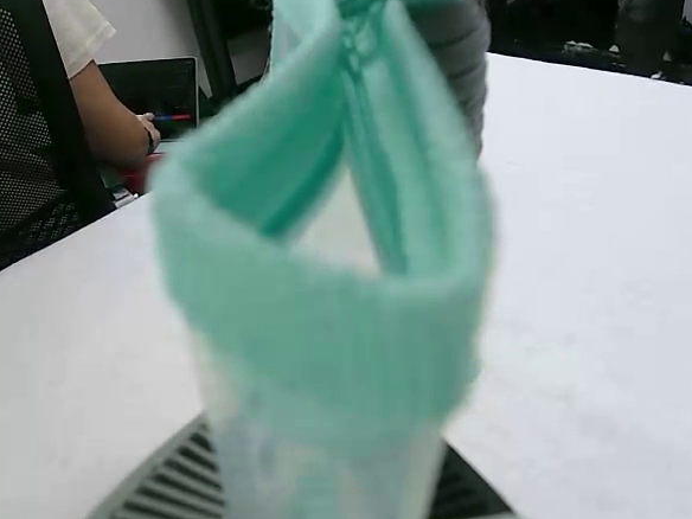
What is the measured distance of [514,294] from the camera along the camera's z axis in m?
0.34

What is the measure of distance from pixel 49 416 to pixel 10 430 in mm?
22

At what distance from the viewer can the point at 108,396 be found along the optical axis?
29.6cm

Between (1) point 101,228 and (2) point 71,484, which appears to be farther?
(1) point 101,228

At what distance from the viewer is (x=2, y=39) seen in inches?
18.50

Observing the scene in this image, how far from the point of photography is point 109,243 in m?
0.41

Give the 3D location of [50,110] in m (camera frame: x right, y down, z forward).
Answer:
(-0.289, -0.145, 0.521)

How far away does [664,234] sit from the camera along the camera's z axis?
1.209 ft

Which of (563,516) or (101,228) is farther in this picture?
(101,228)

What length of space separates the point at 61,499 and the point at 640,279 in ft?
1.14

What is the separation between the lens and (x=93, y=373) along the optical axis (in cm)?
31.1

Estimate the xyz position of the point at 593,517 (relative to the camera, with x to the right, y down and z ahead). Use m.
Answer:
(0.105, 0.109, 0.228)

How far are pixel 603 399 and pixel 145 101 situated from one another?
4.234 ft

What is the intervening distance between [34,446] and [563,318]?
30.1 cm

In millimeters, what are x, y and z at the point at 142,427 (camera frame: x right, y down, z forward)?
(-106, 88, 277)

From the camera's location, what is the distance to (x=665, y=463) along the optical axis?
24.5cm

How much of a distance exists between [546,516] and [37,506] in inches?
9.25

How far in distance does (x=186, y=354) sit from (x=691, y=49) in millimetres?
1610

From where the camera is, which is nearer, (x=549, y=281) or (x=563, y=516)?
(x=563, y=516)

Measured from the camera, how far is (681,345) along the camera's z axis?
29.6cm

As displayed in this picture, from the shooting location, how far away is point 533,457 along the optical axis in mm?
251
